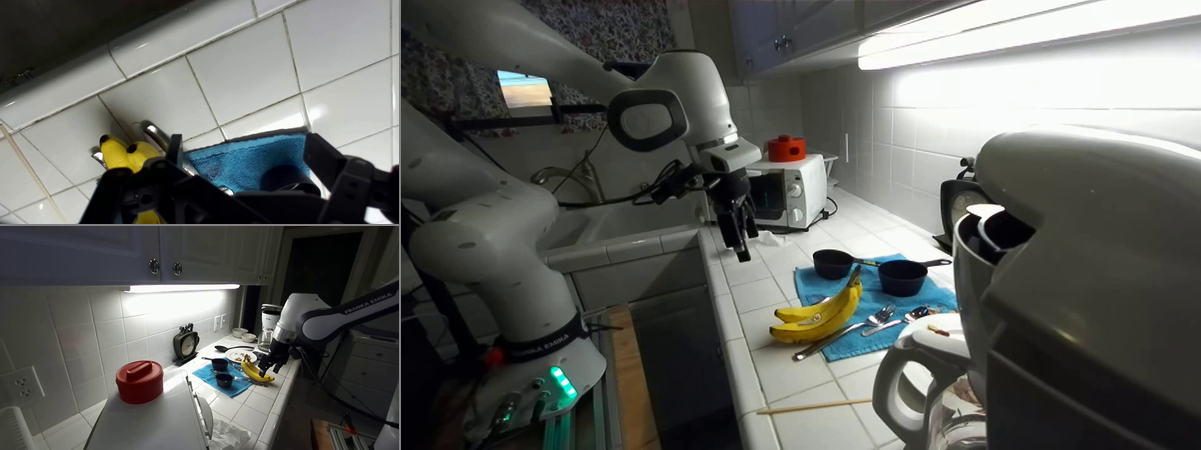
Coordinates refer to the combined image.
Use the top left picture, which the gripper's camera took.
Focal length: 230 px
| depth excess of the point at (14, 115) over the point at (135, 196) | 15.4 cm |
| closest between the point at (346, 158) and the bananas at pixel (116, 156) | the point at (346, 158) |
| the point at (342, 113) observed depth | 29.8 cm |
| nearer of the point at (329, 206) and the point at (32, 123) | the point at (329, 206) |
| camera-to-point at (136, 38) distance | 23.6 cm |
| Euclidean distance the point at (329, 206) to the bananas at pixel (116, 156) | 22.9 cm |
